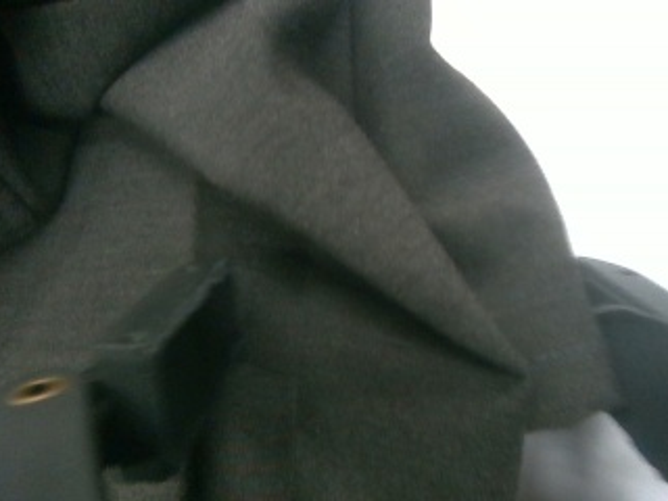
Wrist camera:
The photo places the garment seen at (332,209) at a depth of 8.4 cm.
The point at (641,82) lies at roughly 12.0 cm from the camera.
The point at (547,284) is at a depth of 8.5 cm.
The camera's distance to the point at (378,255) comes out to 8.3 cm.
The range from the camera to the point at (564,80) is 12.2 cm.
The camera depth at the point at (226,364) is 9.2 cm.
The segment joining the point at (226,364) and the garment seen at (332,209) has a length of 3.8 cm.
